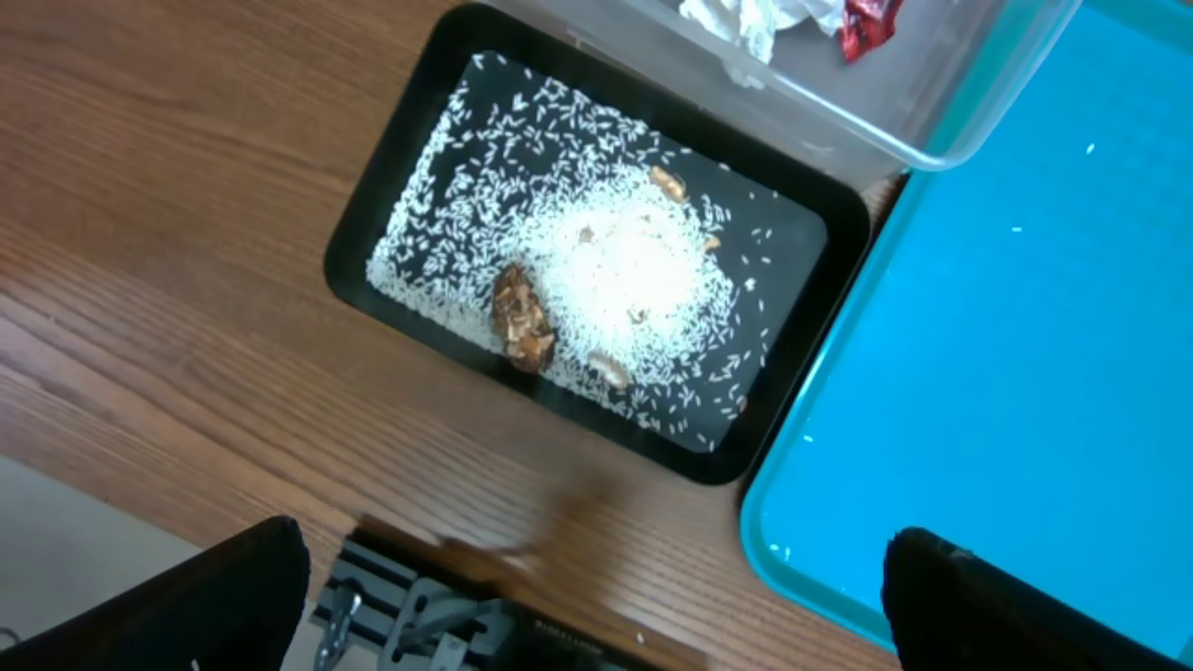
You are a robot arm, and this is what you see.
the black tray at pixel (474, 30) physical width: 0.197 m
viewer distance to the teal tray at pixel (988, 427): 0.370 m
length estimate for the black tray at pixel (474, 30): 0.285 m
